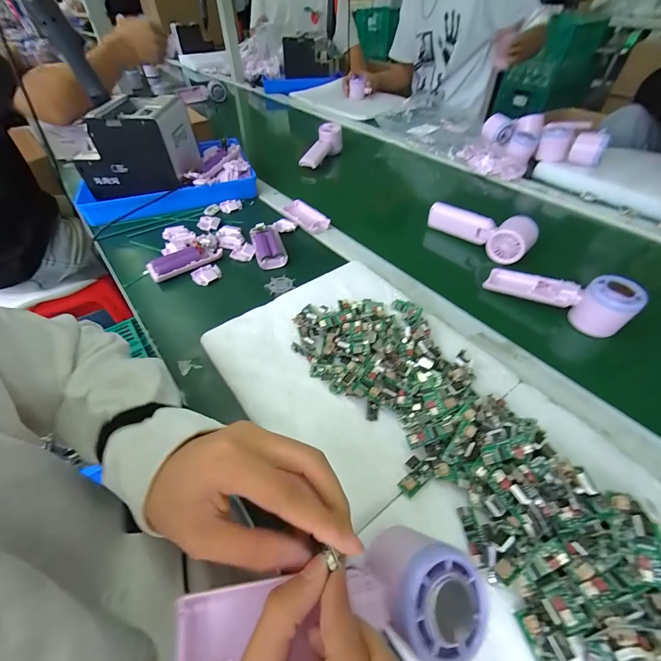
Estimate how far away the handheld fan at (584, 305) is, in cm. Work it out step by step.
Endpoints: (482, 287), (648, 298)
Real span ≈ 21.8 cm
Span in the image = √((648 − 482)² + (298 − 287)²) = 166 px
Focal length ≈ 320 px
Depth = focal length × real span / span in the image = 320 × 21.8 / 166 = 42.0 cm
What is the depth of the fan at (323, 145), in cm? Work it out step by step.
Endpoints: (338, 123), (312, 169)
Real span ≈ 12.5 cm
Span in the image = √((338 − 312)² + (169 − 123)²) = 53 px
Depth = focal length × real span / span in the image = 320 × 12.5 / 53 = 75.5 cm
